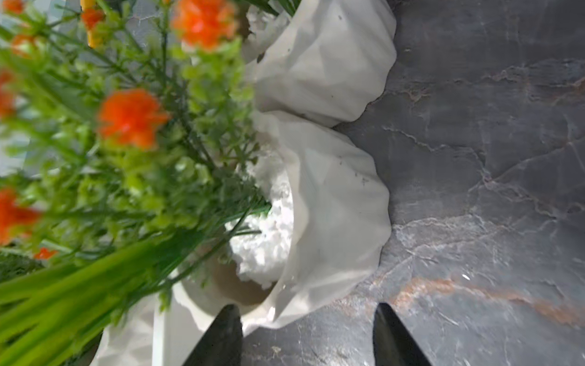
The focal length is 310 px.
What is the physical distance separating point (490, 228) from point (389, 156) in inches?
2.25

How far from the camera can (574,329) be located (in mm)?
123

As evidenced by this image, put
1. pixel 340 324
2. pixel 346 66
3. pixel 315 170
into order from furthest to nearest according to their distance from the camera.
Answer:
pixel 340 324, pixel 346 66, pixel 315 170

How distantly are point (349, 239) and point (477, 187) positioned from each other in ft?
0.218

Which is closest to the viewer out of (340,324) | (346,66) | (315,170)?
(315,170)

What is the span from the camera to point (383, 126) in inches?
6.74

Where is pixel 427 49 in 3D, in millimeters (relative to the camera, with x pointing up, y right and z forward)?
(66, 73, 158)

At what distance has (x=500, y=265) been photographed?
138 millimetres

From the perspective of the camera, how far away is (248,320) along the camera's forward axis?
0.397 feet

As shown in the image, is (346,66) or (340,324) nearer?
(346,66)

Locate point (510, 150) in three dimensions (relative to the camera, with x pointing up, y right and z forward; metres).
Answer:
(0.014, 0.099, 0.136)

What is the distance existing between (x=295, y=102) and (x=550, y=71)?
0.374ft

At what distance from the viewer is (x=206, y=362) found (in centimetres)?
7.7

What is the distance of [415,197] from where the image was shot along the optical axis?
16.0 cm

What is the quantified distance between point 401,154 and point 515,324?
0.277 feet

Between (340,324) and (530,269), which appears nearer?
(530,269)

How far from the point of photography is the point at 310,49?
4.89 inches

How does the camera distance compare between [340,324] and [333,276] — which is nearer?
[333,276]

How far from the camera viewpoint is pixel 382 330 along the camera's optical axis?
0.089 meters

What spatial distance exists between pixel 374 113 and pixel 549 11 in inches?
3.52

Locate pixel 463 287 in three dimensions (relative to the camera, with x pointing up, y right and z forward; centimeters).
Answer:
(-4.4, 7.9, 14.6)

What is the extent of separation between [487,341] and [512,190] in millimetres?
62

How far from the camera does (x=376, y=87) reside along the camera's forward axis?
165 millimetres
